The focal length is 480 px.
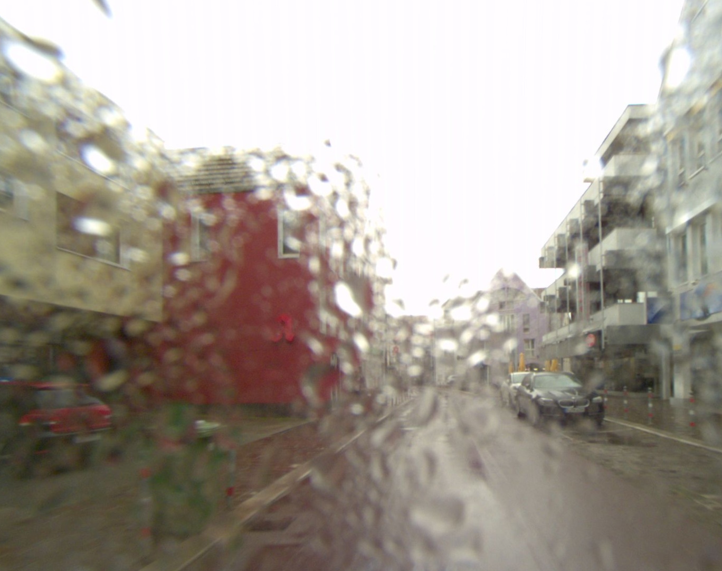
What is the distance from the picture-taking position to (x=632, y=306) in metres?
20.7

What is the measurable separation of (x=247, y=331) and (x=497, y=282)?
42.5m

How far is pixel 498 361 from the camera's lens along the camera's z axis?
53943 mm

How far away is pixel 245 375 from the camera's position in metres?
18.2

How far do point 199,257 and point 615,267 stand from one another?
17.8 metres

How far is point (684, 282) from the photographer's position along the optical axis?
16.2m

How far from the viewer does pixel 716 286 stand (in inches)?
540

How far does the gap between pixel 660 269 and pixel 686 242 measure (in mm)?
4634

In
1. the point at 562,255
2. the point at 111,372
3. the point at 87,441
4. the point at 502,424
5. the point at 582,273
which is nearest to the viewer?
the point at 87,441

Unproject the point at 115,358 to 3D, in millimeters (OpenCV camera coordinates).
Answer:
(-8867, 2817, 19257)

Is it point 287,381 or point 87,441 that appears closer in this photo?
point 87,441

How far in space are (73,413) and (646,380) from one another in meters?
23.5

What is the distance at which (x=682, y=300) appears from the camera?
15892 millimetres

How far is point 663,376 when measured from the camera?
1988 centimetres

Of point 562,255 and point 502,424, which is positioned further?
point 562,255

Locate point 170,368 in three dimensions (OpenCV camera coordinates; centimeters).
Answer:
(-693, 319, 1903)

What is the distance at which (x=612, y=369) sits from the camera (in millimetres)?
25886

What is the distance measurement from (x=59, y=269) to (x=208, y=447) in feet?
41.9

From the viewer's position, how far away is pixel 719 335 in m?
17.6

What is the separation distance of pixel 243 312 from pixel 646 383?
1929 cm

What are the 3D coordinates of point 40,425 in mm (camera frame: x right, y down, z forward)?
(-4918, 2240, 8150)

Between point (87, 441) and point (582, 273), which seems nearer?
point (87, 441)

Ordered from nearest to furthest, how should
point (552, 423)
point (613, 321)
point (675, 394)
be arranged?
1. point (552, 423)
2. point (675, 394)
3. point (613, 321)
